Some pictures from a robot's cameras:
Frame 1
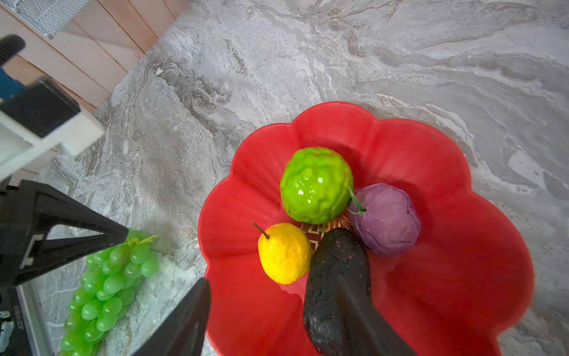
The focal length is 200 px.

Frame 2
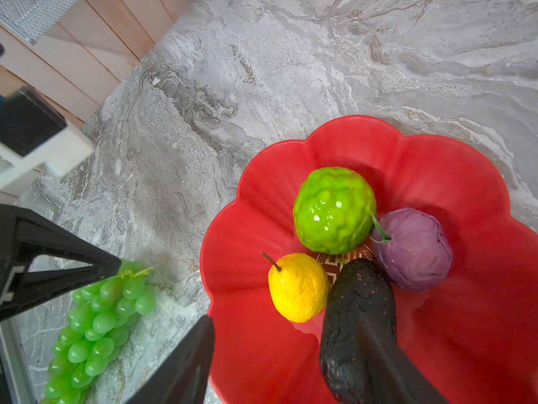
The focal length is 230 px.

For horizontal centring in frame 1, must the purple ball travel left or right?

left

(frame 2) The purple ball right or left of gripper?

right

